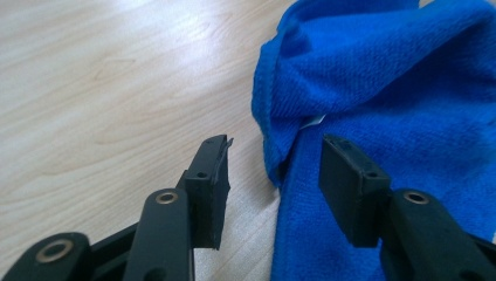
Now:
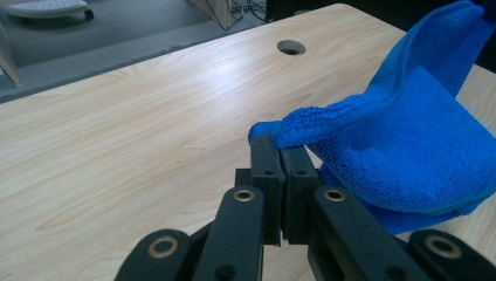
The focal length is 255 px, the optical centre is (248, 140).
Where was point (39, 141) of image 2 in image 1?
out of view
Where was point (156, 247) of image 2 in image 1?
on the gripper
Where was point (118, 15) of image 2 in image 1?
out of view
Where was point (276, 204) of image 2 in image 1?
on the gripper
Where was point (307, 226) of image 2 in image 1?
on the gripper
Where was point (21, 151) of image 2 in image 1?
out of view
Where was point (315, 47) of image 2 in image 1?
out of view
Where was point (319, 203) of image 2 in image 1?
on the gripper
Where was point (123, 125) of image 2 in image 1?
[11, 41]
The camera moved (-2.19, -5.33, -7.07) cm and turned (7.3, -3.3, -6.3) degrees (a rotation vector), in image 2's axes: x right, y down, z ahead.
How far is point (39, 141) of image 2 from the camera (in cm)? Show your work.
Same point in image 1: out of view, so can't triangulate
Depth ≈ 26.3 cm
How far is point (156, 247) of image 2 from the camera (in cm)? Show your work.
Same point in image 1: it moves with the camera, so can't triangulate
Depth ≈ 5.5 cm
